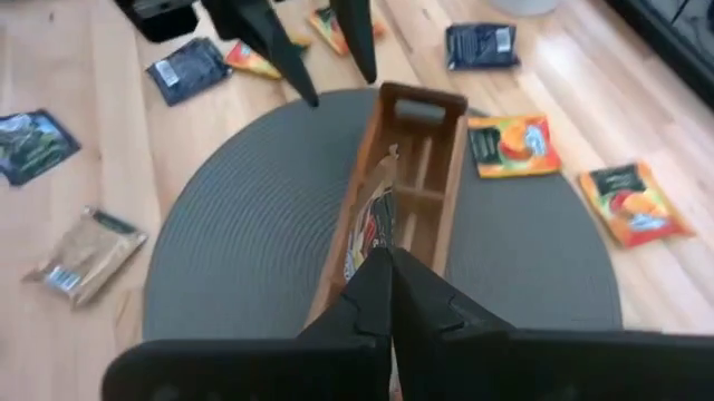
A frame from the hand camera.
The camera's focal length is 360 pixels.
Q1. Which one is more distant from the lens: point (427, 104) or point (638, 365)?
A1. Point (427, 104) is further.

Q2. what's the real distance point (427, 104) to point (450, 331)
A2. It's about 25.1 cm.

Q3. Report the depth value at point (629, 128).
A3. About 34.5 cm from the camera.

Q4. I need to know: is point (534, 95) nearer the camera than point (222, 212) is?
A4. no

